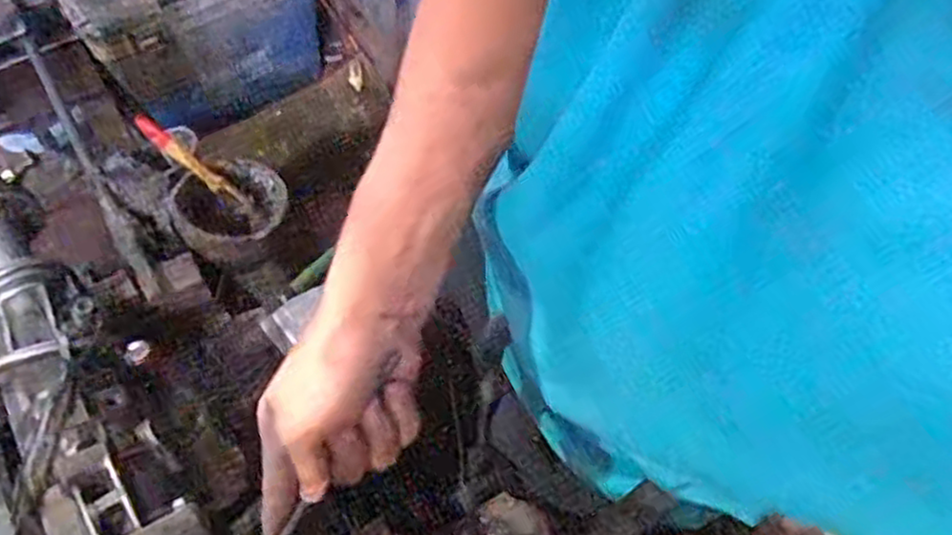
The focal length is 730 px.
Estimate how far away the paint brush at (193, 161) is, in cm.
80.9
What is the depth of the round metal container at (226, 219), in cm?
83.3
